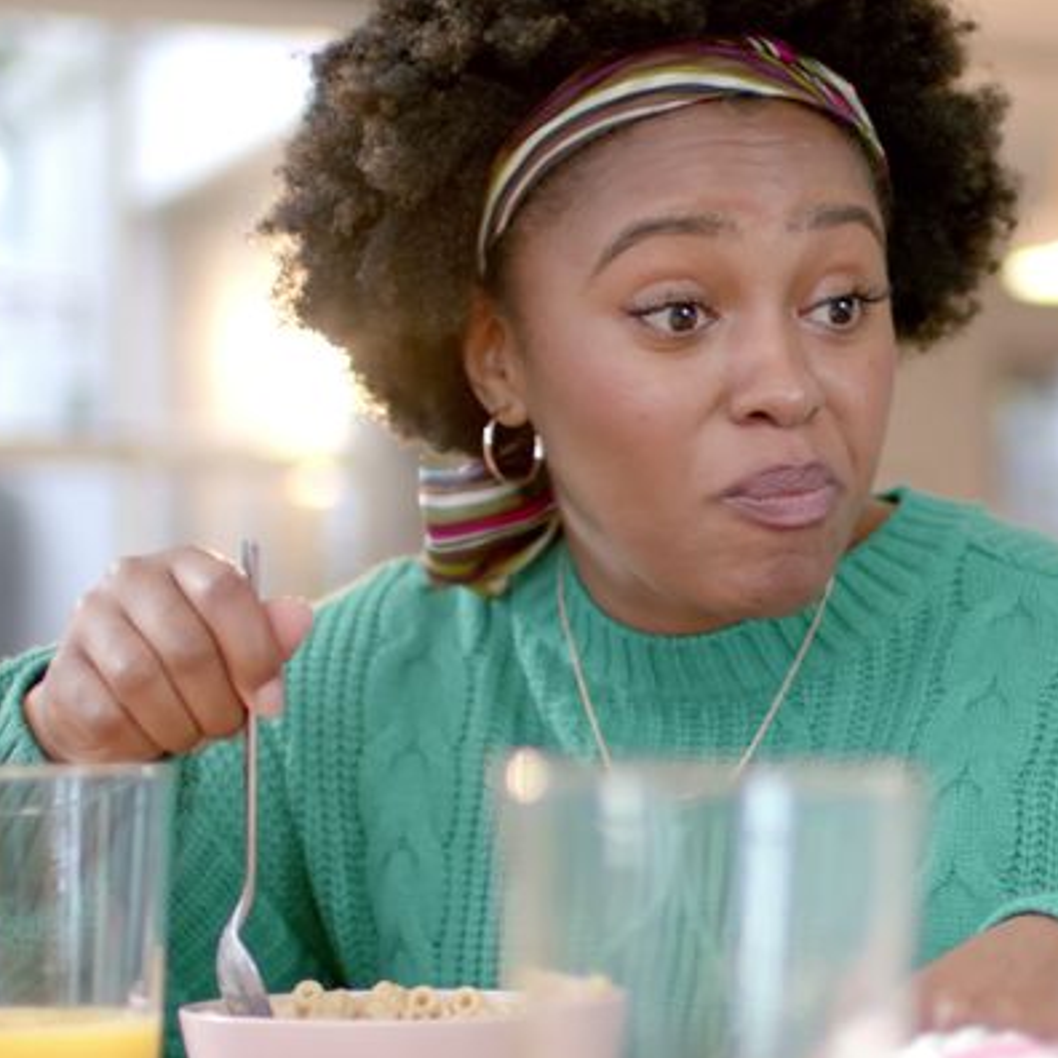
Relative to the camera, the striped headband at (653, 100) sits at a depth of 5.4 feet.
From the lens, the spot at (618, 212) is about 5.4 feet away.
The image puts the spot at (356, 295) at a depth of 5.8 feet.
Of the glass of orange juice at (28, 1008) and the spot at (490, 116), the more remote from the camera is the spot at (490, 116).
